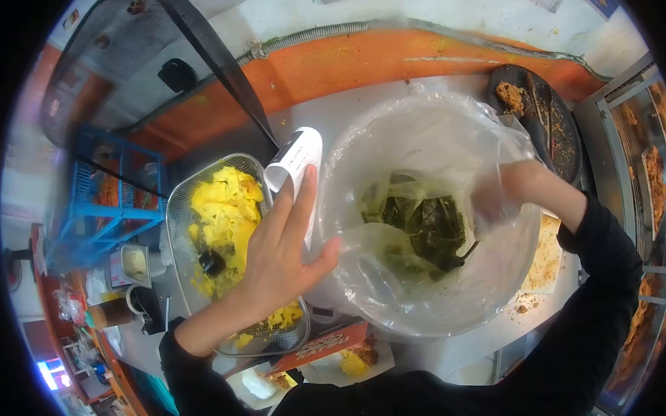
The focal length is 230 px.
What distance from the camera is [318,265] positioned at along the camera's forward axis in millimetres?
194

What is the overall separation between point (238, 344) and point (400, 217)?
0.419 metres

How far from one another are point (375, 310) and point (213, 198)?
1.251ft

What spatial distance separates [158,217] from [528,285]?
3.080 feet

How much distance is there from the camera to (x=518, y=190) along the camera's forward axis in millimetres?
148

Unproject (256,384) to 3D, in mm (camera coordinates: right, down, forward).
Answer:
(-190, 413, 387)

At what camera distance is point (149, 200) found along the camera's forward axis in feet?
1.741

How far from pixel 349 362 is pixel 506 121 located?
485 millimetres

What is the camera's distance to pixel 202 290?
43.1 cm

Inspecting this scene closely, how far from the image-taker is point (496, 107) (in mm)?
376

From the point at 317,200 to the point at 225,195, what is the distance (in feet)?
0.959

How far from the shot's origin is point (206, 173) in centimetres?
39.8

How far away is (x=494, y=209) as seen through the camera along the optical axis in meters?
0.188

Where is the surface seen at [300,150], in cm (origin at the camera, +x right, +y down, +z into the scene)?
(-2.4, -4.2, 16.0)

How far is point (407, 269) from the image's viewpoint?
322 mm

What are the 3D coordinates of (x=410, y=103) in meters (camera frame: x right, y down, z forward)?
(0.083, -0.114, 0.214)

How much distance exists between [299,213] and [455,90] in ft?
1.675

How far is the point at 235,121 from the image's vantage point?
0.497 metres
